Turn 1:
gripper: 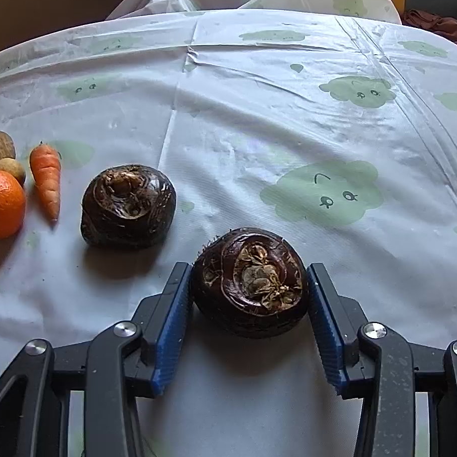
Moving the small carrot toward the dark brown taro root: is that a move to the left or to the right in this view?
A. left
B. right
B

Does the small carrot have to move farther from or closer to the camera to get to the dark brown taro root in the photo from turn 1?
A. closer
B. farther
A

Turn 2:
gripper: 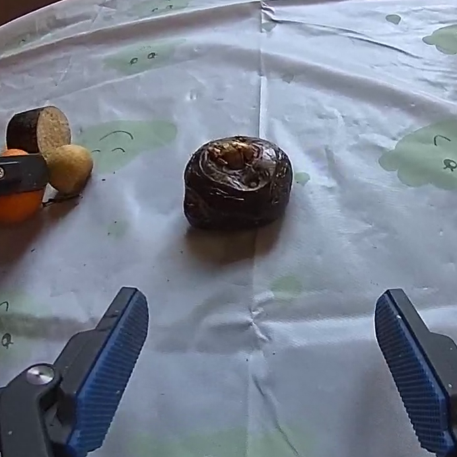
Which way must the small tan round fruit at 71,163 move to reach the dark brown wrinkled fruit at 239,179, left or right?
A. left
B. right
B

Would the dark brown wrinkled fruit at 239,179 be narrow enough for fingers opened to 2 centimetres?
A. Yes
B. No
B

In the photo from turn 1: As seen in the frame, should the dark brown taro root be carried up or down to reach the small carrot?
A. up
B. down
A

